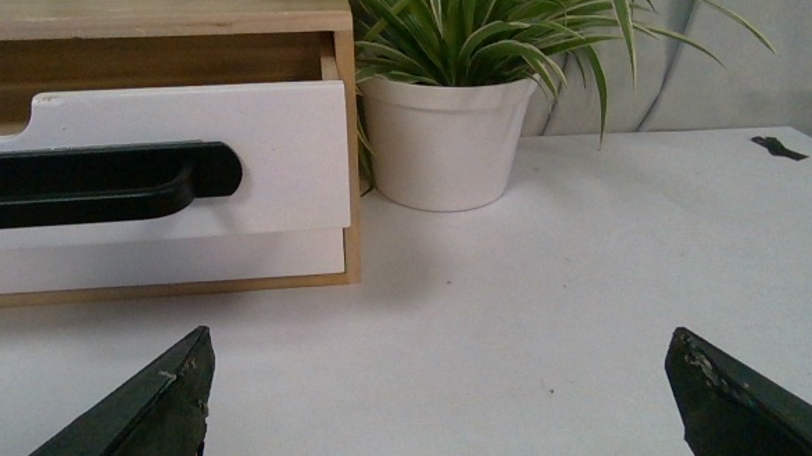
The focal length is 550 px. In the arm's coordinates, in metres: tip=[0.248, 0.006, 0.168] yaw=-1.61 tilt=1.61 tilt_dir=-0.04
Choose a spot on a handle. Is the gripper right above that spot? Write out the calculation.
Handle: pixel (78, 186)
Spot straight below the gripper: below the image
Error right in the image ~ -0.153 m
Error up in the image ~ 0.157 m
Image right, in the arm's axes = (cos(yaw), sin(yaw)) = (cos(-1.61), sin(-1.61)) = (-0.039, -0.999)
Image up, in the arm's axes = (-sin(yaw), cos(yaw)) = (0.999, -0.039)
Move = error right * image right + error up * image up = -0.153 * (-0.039, -0.999) + 0.157 * (0.999, -0.039) = (0.163, 0.147) m
Target = tip + move = (0.248, 0.006) + (0.163, 0.147) = (0.411, 0.153) m
Distance to move = sqrt(0.163**2 + 0.147**2) = 0.219 m
Lined up (within 0.02 m)? 0.219 >= 0.02, so no
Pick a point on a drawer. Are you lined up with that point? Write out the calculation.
Drawer: pixel (271, 154)
Spot straight below the gripper: below the image
Error right in the image ~ -0.064 m
Error up in the image ~ 0.176 m
Image right, in the arm's axes = (cos(yaw), sin(yaw)) = (cos(-1.61), sin(-1.61)) = (-0.039, -0.999)
Image up, in the arm's axes = (-sin(yaw), cos(yaw)) = (0.999, -0.039)
Move = error right * image right + error up * image up = -0.064 * (-0.039, -0.999) + 0.176 * (0.999, -0.039) = (0.178, 0.057) m
Target = tip + move = (0.248, 0.006) + (0.178, 0.057) = (0.426, 0.063) m
Distance to move = sqrt(0.178**2 + 0.057**2) = 0.187 m
Lined up (within 0.02 m)? 0.187 >= 0.02, so no
